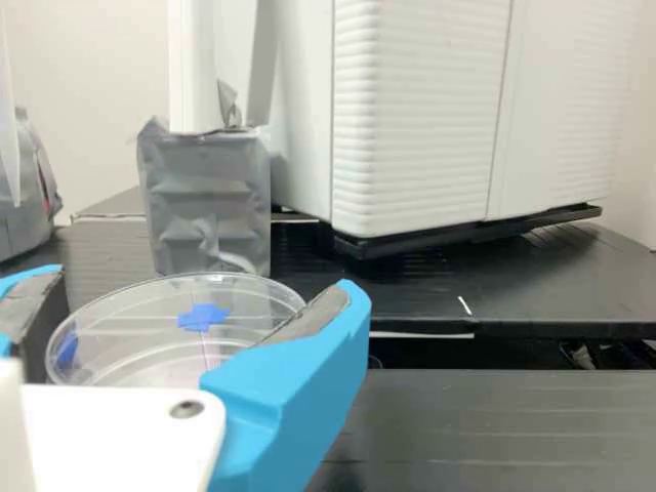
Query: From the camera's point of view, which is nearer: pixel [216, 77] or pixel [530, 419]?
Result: pixel [530, 419]
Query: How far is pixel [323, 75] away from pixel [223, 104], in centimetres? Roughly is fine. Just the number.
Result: 9
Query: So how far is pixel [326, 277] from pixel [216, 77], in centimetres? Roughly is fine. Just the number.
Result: 18
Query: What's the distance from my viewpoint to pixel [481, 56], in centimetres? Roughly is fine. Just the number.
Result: 33
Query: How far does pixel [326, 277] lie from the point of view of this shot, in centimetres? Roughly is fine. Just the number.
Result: 36
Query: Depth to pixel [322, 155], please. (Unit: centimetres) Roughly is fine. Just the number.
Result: 34
